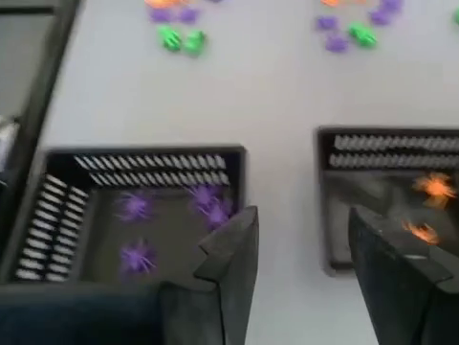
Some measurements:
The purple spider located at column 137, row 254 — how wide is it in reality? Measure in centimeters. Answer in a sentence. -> From the image, the width of the purple spider located at column 137, row 254 is estimated at 2.7 centimeters.
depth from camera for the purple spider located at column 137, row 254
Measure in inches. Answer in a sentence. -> The distance between the lens and the purple spider located at column 137, row 254 is 9.9 inches.
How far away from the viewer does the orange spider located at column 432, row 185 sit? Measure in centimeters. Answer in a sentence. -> From the lens, the orange spider located at column 432, row 185 is about 27.6 centimeters away.
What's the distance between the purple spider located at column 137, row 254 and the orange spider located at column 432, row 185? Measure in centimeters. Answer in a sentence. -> Taking depth into account, the purple spider located at column 137, row 254 and the orange spider located at column 432, row 185 are 26.0 centimeters apart.
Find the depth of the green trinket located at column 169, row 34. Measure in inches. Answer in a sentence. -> The range from the camera to the green trinket located at column 169, row 34 is 13.7 inches.
